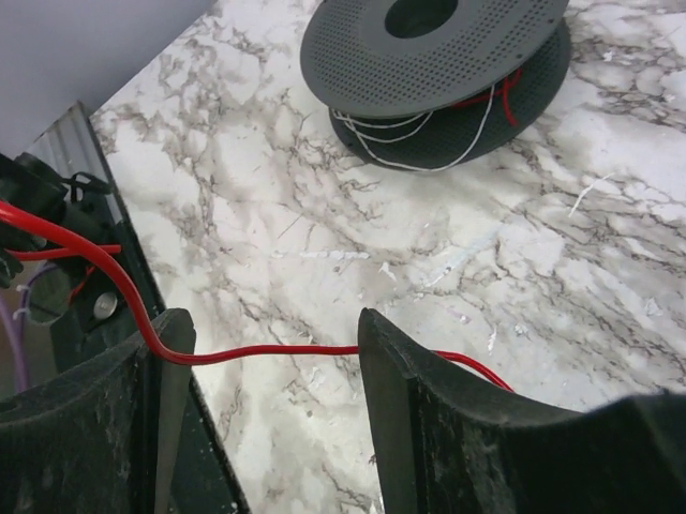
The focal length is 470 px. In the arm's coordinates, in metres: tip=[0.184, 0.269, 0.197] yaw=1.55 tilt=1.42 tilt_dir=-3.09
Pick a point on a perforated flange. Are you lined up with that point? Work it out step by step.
Perforated flange: pixel (389, 66)
Going straight down, the gripper lands at: (409, 422)
Error right in the picture ≈ 0.035 m (measured parallel to the ground, though from here the point appears left of the landing spot)
Error up in the picture ≈ 0.231 m
Picture right, in the arm's axes = (cos(yaw), sin(yaw)) = (cos(1.55), sin(1.55)) = (0.021, 1.000)
Picture up, in the arm's axes = (-sin(yaw), cos(yaw)) = (-1.000, 0.021)
Move = error right × picture right + error up × picture up = 0.035 × (0.021, 1.000) + 0.231 × (-1.000, 0.021) = (-0.230, 0.040) m
New position = tip + move = (0.184, 0.269) + (-0.230, 0.040) = (-0.046, 0.309) m
Length of the move = √((-0.230)² + 0.040²) = 0.233 m
Lined up (within 0.02 m)? 0.233 ≥ 0.02, so no
